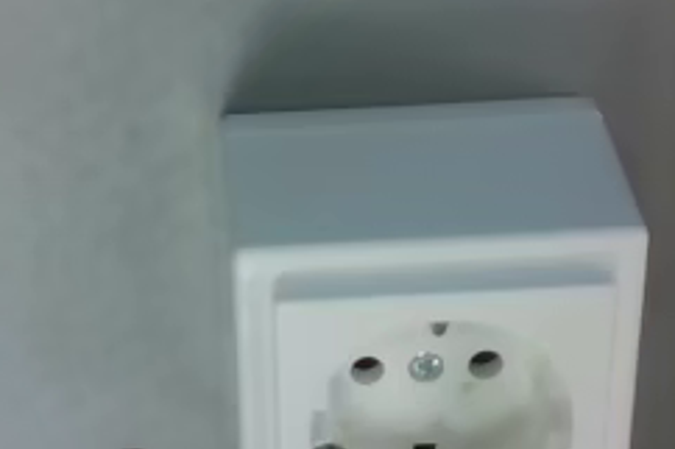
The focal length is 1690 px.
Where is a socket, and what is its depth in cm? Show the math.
Pixel: (436, 266)
Edge pixels: (239, 343), (638, 323)
Size in the image = √((638 − 239)² + (343 − 323)²) = 400 px
True size ≈ 5.9 cm
Depth = focal length × true size / size in the image = 1690 × 5.9 / 400 = 24.9 cm
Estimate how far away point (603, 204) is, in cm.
25.4
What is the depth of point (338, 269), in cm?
24.9
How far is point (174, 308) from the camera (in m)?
0.305
